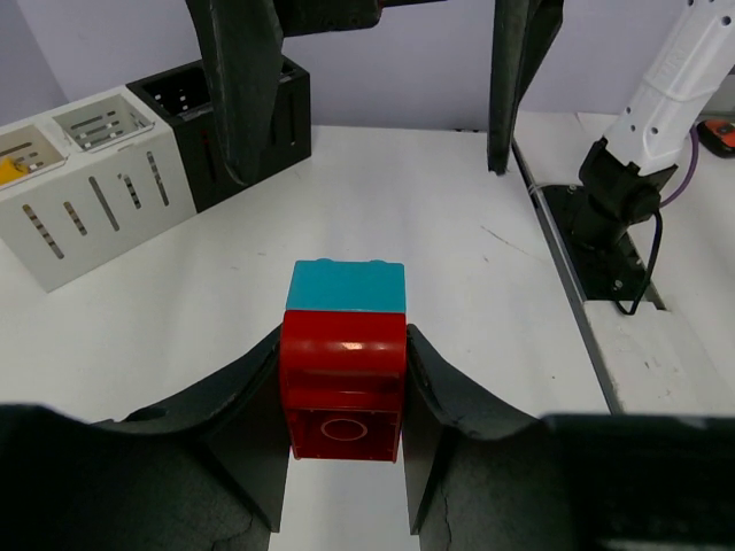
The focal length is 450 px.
<question>Give the depth of the black bin at (177, 94) relative to the camera.</question>
<answer>About 0.551 metres</answer>
<question>Depth-wise, which is further back, the white bin at (106, 186) or the red-and-teal plastic brick at (325, 286)?</question>
<answer>The white bin</answer>
<question>The length of the red-and-teal plastic brick at (325, 286) is what?</question>
<answer>About 0.031 metres</answer>
